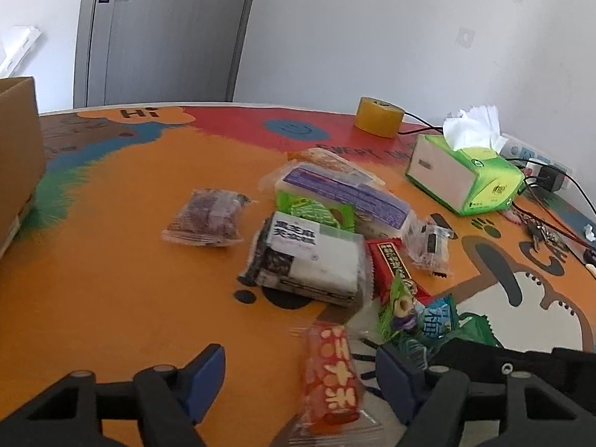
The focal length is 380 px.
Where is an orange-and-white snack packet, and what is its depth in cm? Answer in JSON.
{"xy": [334, 385], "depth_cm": 15.4}
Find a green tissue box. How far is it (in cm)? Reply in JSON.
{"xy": [463, 172], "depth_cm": 37.4}
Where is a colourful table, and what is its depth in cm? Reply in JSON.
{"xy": [113, 248], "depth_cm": 22.4}
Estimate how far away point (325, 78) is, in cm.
127.6
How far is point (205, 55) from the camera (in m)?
1.704
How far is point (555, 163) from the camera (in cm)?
62.8
